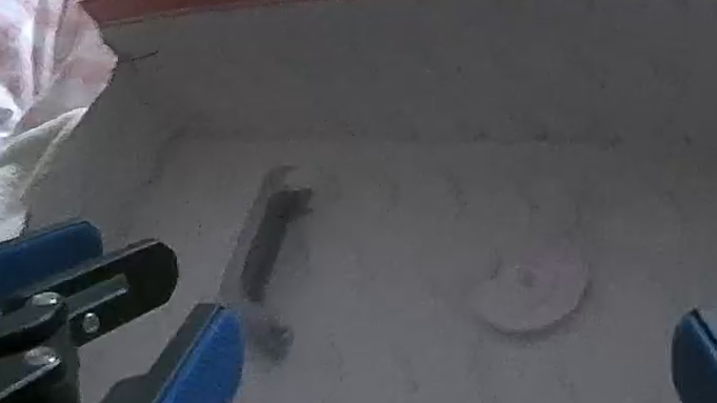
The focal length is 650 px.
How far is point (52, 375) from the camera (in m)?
0.094
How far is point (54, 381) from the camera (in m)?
0.094
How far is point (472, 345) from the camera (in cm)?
19.9
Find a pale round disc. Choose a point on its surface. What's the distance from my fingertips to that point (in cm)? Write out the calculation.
Where the fingertips would meet: at (457, 319), depth ≈ 12.9 cm
Pale round disc: at (534, 288), depth ≈ 20.5 cm
Forward = object depth − fingertip depth = 20.5 − 12.9 = 7.6 cm
Right of the fingertips ≈ 2.6 cm
Down from the fingertips ≈ 1.1 cm
Total distance = √(forward² + right² + down²) = √(7.6² + 2.6² + 1.1²) = 8.1 cm
